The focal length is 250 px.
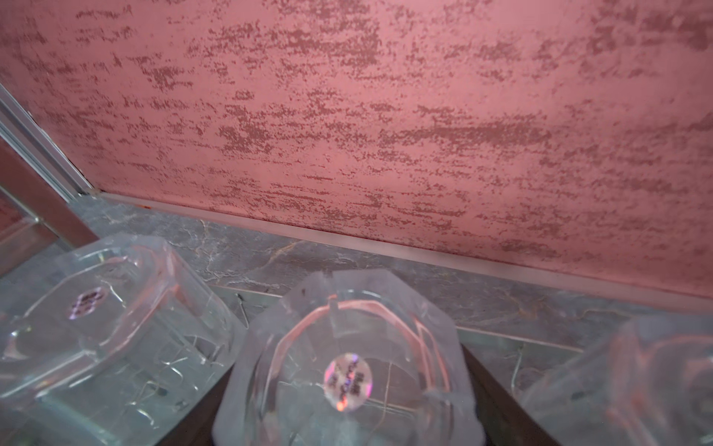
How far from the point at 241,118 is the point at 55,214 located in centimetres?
17.0

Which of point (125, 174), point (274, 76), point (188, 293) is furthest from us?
point (125, 174)

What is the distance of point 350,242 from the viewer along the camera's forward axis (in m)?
0.314

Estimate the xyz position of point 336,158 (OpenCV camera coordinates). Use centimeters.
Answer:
(-1.6, -5.6, 25.7)

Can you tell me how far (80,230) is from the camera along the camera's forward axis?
13.8 cm

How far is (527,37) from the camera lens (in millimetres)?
154

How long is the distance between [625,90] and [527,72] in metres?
0.057

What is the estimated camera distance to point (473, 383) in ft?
0.236

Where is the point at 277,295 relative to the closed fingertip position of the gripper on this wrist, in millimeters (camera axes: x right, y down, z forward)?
(-74, 24, 159)

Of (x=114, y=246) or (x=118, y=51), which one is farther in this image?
(x=118, y=51)

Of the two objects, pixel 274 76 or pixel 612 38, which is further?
pixel 274 76

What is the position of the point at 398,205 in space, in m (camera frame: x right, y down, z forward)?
(0.050, -0.011, 0.271)

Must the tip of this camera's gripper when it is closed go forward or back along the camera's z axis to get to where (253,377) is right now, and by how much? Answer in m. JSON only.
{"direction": "back", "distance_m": 0.017}

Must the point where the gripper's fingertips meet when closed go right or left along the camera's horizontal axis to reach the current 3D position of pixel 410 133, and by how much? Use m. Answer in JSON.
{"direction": "right", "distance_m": 0.051}

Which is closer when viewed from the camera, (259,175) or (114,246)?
(114,246)

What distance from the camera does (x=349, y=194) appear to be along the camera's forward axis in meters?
0.283

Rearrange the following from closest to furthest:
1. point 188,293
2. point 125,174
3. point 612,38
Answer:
point 188,293 → point 612,38 → point 125,174

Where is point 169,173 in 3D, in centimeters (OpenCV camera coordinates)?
(-27.1, -6.0, 37.2)

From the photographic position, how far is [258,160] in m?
0.294

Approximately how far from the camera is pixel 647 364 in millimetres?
62

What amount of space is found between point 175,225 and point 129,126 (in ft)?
0.438

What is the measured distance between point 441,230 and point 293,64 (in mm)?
208

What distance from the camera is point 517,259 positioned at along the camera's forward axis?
0.268 m

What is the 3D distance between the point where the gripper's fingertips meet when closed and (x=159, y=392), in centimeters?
8.2

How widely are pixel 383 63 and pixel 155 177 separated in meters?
0.392

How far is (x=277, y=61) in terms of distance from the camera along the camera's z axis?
21.2 centimetres

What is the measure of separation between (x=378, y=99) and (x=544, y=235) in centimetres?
19.6
